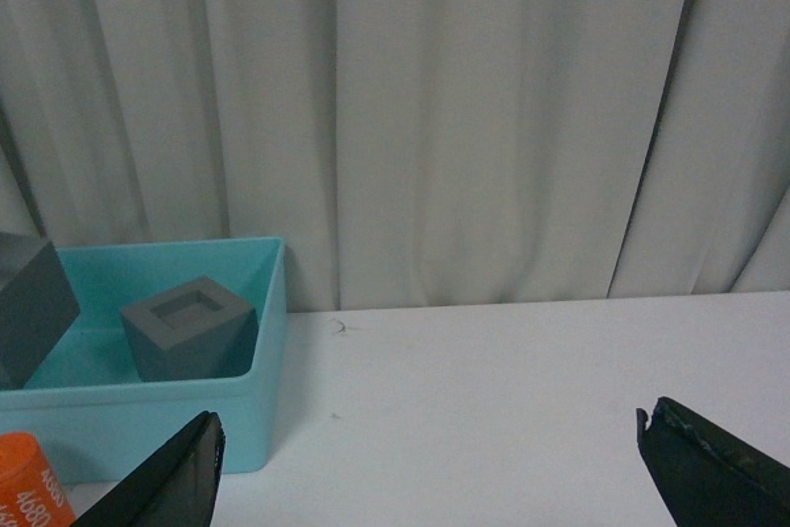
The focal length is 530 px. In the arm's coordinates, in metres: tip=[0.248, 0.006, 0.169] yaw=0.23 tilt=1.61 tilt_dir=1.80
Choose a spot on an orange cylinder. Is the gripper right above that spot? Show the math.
Orange cylinder: at (5, 477)
Going straight down, the gripper lands: below the picture
Gap right in the picture ~ -0.237 m
Gap up in the picture ~ 0.152 m
Picture right, in the arm's axes = (cos(yaw), sin(yaw)) = (cos(0.23), sin(0.23)) = (0.974, 0.228)
Picture up, in the arm's axes = (-sin(yaw), cos(yaw)) = (-0.228, 0.974)
Move = gap right * picture right + gap up * picture up = -0.237 * (0.974, 0.228) + 0.152 * (-0.228, 0.974) = (-0.265, 0.094) m
Goal = tip + move = (0.248, 0.006) + (-0.265, 0.094) = (-0.017, 0.100) m
Length of the move = sqrt((-0.265)**2 + 0.094**2) = 0.281 m
Lined up (within 0.02 m)? 0.281 >= 0.02, so no
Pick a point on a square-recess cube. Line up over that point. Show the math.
Square-recess cube: at (193, 330)
Going straight down, the gripper lands: below the picture
Gap right in the picture ~ -0.163 m
Gap up in the picture ~ 0.301 m
Picture right, in the arm's axes = (cos(yaw), sin(yaw)) = (cos(0.23), sin(0.23)) = (0.974, 0.228)
Picture up, in the arm's axes = (-sin(yaw), cos(yaw)) = (-0.228, 0.974)
Move = gap right * picture right + gap up * picture up = -0.163 * (0.974, 0.228) + 0.301 * (-0.228, 0.974) = (-0.227, 0.256) m
Goal = tip + move = (0.248, 0.006) + (-0.227, 0.256) = (0.021, 0.262) m
Length of the move = sqrt((-0.227)**2 + 0.256**2) = 0.342 m
Lined up to begin with (within 0.02 m)? 0.342 >= 0.02, so no
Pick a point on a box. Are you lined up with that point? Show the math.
Box: at (96, 418)
Going straight down, the gripper lands: below the picture
Gap right in the picture ~ -0.206 m
Gap up in the picture ~ 0.207 m
Picture right, in the arm's axes = (cos(yaw), sin(yaw)) = (cos(0.23), sin(0.23)) = (0.974, 0.228)
Picture up, in the arm's axes = (-sin(yaw), cos(yaw)) = (-0.228, 0.974)
Move = gap right * picture right + gap up * picture up = -0.206 * (0.974, 0.228) + 0.207 * (-0.228, 0.974) = (-0.248, 0.155) m
Goal = tip + move = (0.248, 0.006) + (-0.248, 0.155) = (0.000, 0.161) m
Length of the move = sqrt((-0.248)**2 + 0.155**2) = 0.292 m
Lined up (within 0.02 m)? 0.292 >= 0.02, so no
